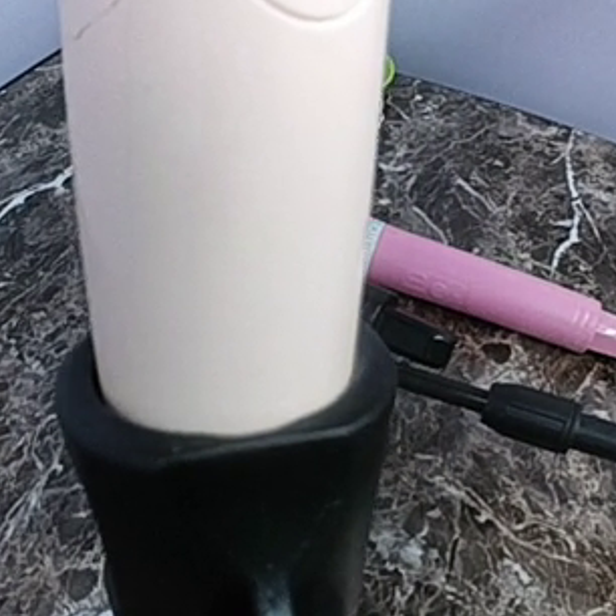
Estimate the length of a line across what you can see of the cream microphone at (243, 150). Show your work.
Real span ≈ 3.0 cm
Edges: (73, 150), (375, 150)
Span in pixels = 375 - 73 = 302 px
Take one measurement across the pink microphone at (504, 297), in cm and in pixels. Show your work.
Real span ≈ 3.2 cm
Edges: (495, 323), (514, 270)
Span in pixels = √((514 - 495)² + (323 - 270)²) = 56 px
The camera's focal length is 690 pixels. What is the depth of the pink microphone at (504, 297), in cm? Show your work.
Distance from the camera = focal length · real span / span in pixels = 690 · 3.2 / 56 = 39.4 cm
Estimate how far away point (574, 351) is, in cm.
37.1
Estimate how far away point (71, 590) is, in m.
0.276
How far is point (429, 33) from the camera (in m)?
0.610
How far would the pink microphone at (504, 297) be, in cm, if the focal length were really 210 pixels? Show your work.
Distance from the camera = focal length · real span / span in pixels = 210 · 3.2 / 56 = 12.0 cm
